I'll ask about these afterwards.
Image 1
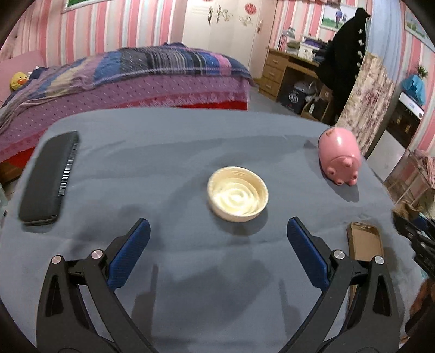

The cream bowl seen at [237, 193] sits 170 millimeters from the camera.
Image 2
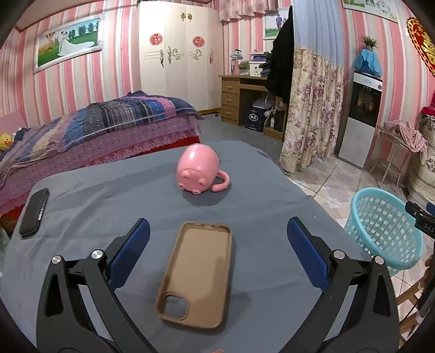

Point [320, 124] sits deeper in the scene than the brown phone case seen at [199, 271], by 956 millimeters.
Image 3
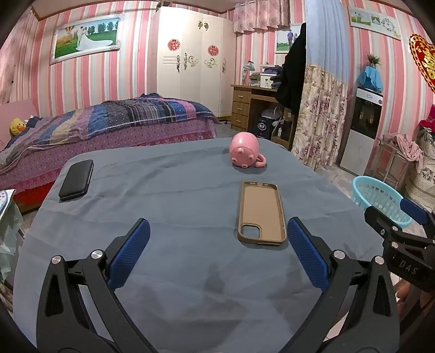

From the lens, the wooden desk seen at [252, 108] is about 2327 millimeters away.
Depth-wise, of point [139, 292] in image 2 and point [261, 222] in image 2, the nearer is point [139, 292] in image 2.
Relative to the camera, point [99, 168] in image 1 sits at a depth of 169 millimeters.
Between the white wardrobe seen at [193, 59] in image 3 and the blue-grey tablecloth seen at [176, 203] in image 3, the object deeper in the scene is the white wardrobe.
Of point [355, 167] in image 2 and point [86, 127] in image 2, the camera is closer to point [86, 127] in image 2.
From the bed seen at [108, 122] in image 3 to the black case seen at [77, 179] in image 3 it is 844 millimeters.
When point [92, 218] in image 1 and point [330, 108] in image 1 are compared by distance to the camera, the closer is point [92, 218] in image 1.
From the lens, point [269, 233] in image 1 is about 151 millimeters away.
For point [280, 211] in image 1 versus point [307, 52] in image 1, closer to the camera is point [280, 211] in image 1.
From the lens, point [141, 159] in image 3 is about 413 millimeters away.
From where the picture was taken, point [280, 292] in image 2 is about 153 millimeters away.
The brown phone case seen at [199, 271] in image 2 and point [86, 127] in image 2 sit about 1154 millimeters from each other.
